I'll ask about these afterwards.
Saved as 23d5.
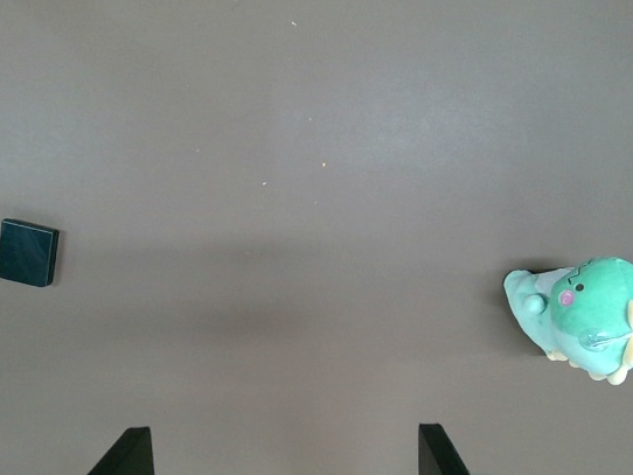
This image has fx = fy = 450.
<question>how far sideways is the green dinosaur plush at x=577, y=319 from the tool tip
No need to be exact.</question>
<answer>Right by 28 cm.</answer>
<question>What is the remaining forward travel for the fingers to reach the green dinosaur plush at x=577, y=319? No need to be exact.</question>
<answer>29 cm.</answer>
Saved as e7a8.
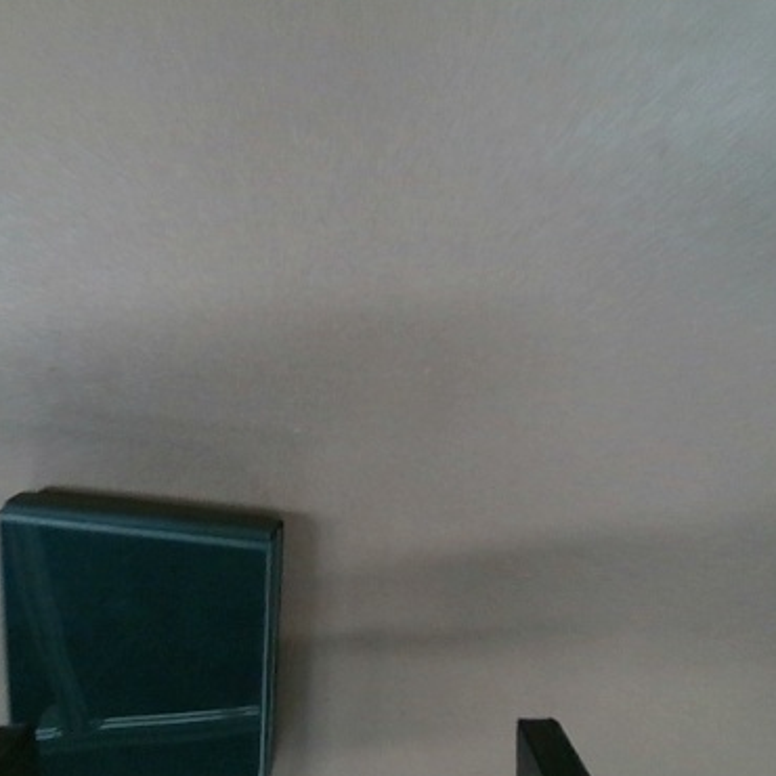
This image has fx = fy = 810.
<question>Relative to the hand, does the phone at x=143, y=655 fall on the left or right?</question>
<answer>Left.</answer>
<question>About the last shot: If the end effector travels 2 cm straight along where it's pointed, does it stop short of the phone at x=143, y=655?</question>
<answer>Yes.</answer>
